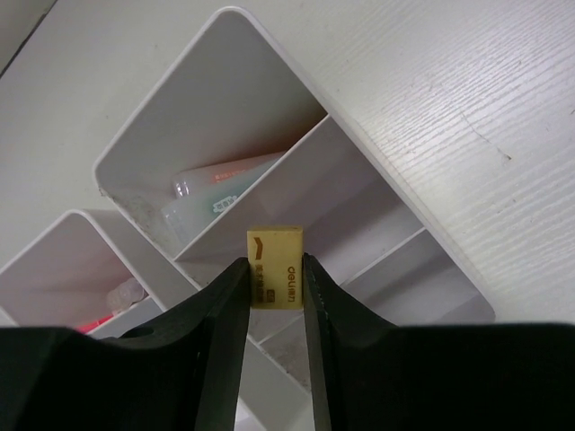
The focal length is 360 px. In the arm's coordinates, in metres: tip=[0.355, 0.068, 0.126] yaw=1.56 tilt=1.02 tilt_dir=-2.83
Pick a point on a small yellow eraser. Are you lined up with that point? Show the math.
Small yellow eraser: at (274, 246)
Where the gripper would land, going straight down: (276, 263)
Offset right in the image ~ 0.008 m
Offset up in the image ~ 0.007 m
Image right, in the arm's axes = (cos(yaw), sin(yaw)) = (cos(1.56), sin(1.56)) = (0.011, 1.000)
Image up, in the arm's axes = (-sin(yaw), cos(yaw)) = (-1.000, 0.011)
Move = offset right * image right + offset up * image up = 0.008 * (0.011, 1.000) + 0.007 * (-1.000, 0.011) = (-0.007, 0.008) m
New position = tip + move = (0.355, 0.068) + (-0.007, 0.008) = (0.348, 0.076) m
Distance to move = sqrt((-0.007)**2 + 0.008**2) = 0.011 m
Lined up (within 0.02 m)? 0.011 < 0.02, so yes
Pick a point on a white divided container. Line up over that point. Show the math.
White divided container: at (234, 99)
Where the gripper would land, going straight down: (276, 263)
Offset right in the image ~ -0.015 m
Offset up in the image ~ 0.071 m
Image right, in the arm's axes = (cos(yaw), sin(yaw)) = (cos(1.56), sin(1.56)) = (0.011, 1.000)
Image up, in the arm's axes = (-sin(yaw), cos(yaw)) = (-1.000, 0.011)
Move = offset right * image right + offset up * image up = -0.015 * (0.011, 1.000) + 0.071 * (-1.000, 0.011) = (-0.071, -0.014) m
New position = tip + move = (0.355, 0.068) + (-0.071, -0.014) = (0.284, 0.054) m
Distance to move = sqrt((-0.071)**2 + (-0.014)**2) = 0.072 m
Lined up to begin with (within 0.02 m)? 0.072 >= 0.02, so no
